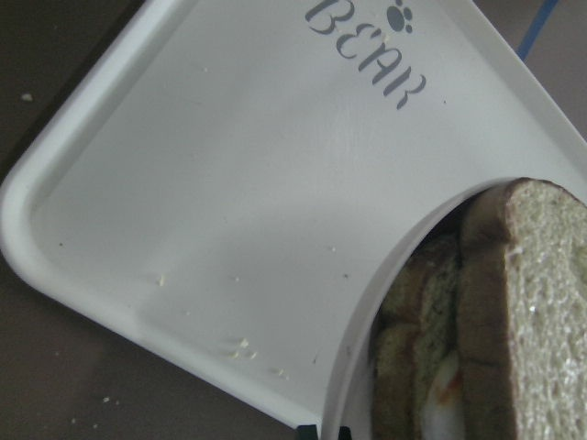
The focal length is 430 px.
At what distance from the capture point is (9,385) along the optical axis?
0.18 metres

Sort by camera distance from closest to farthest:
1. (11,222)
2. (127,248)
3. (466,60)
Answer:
(11,222), (127,248), (466,60)

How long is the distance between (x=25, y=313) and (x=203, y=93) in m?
0.13

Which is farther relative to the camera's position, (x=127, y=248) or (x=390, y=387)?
(x=127, y=248)

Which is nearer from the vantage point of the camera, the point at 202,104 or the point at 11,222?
the point at 11,222

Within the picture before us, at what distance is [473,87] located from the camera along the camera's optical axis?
28.2 cm

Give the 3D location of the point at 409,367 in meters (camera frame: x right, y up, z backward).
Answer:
(0.038, -0.047, -0.139)

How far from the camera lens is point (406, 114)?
25.9 cm

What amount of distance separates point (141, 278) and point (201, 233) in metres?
0.03

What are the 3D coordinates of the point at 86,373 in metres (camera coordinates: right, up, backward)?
(-0.092, -0.067, -0.189)

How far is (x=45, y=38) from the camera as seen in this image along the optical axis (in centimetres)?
18.1

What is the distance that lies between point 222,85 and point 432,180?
5.54 inches

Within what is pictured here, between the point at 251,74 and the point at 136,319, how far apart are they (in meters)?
0.13

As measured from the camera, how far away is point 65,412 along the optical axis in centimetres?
18.6

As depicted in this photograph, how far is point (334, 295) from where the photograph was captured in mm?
239

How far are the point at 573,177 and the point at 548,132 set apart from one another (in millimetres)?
43

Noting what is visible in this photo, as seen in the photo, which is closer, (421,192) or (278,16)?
(278,16)

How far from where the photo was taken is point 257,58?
0.22 meters

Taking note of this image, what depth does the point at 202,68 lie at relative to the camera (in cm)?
20.8

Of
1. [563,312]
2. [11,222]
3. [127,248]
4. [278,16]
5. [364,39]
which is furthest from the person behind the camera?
[364,39]

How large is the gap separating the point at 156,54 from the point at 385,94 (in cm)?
13.0

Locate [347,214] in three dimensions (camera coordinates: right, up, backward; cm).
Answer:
(3.0, 0.5, -24.2)

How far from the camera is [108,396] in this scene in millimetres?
193
